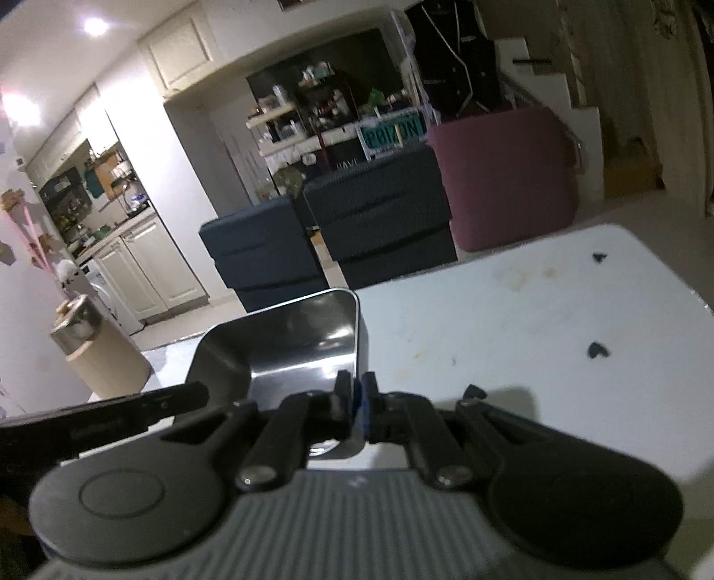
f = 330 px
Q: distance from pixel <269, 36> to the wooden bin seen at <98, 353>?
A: About 1.69 meters, straight-line.
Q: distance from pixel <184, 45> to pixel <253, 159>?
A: About 1.04 meters, straight-line.
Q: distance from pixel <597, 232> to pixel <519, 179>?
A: About 1.33 meters, straight-line.
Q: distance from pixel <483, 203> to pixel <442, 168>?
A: About 0.30 meters, straight-line.
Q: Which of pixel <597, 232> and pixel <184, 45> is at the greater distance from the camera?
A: Pixel <184, 45>, it's more distant.
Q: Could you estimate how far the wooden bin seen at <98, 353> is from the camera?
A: 0.46 meters, roughly.
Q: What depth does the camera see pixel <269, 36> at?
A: Pixel <269, 36> sits about 1.27 meters away.
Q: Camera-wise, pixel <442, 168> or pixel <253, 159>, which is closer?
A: Pixel <442, 168>.
